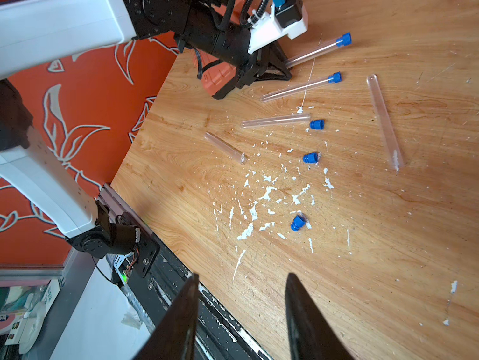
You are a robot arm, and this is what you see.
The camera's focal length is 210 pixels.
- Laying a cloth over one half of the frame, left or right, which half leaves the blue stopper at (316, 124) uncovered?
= left
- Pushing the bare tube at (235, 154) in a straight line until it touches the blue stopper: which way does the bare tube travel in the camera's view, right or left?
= right
